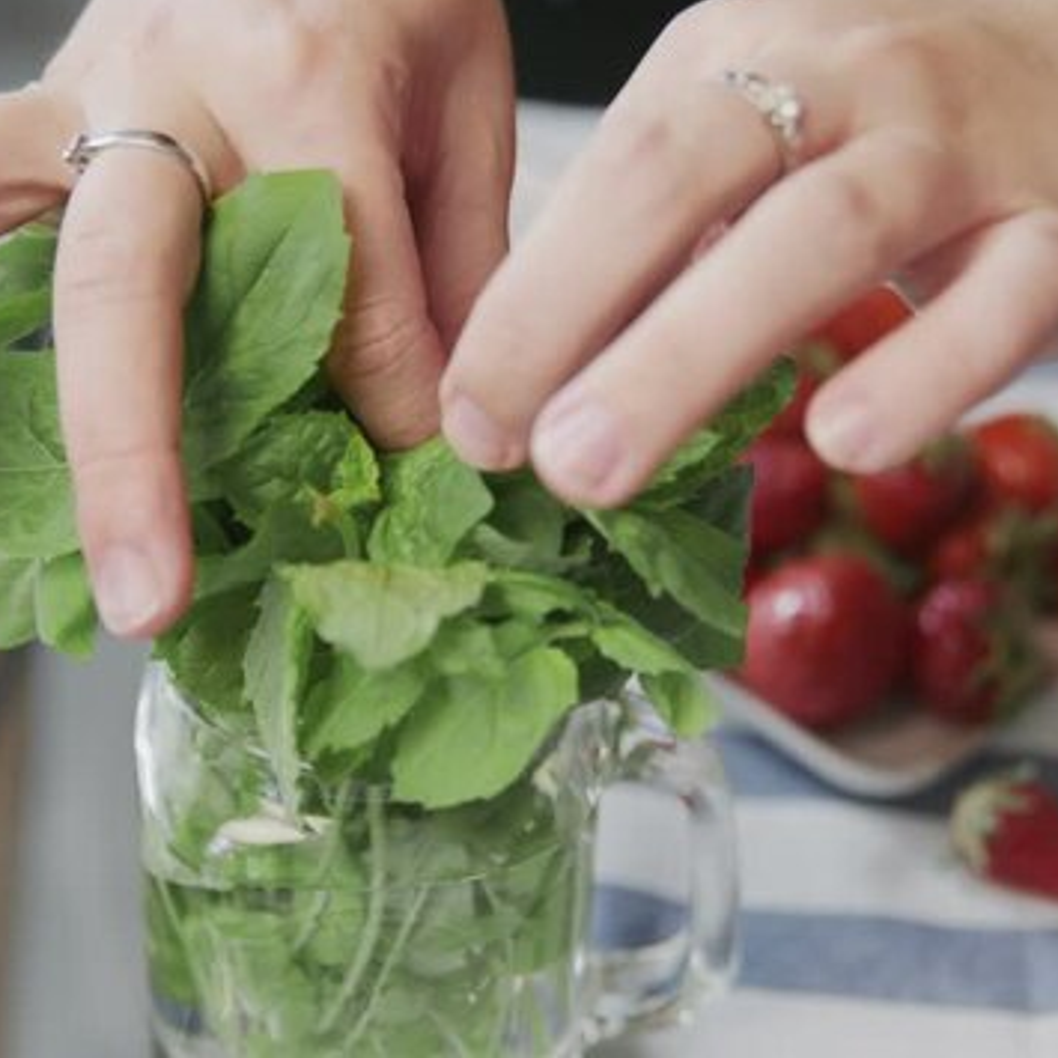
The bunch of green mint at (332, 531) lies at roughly 0.560 m from the camera.
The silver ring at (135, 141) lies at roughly 0.589 m from the camera.
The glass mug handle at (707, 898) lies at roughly 0.675 m from the camera.
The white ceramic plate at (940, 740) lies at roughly 0.759 m from the camera.
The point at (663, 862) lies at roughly 0.724 m from the camera.
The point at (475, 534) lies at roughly 0.562 m from the camera.
